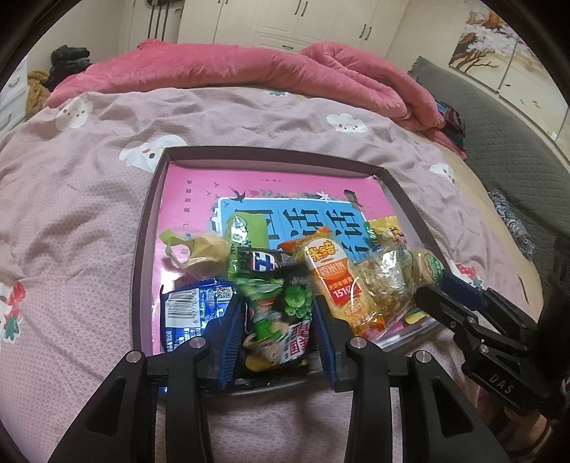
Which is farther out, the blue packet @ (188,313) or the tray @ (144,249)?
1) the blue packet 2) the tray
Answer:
2)
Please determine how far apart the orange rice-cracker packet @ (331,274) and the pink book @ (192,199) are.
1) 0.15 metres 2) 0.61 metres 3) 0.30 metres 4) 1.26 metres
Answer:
1)
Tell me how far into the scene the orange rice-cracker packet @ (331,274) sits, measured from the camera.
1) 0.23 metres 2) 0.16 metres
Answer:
2)
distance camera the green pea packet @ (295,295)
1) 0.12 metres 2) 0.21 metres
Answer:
1)
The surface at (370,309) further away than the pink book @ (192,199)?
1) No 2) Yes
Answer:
1)
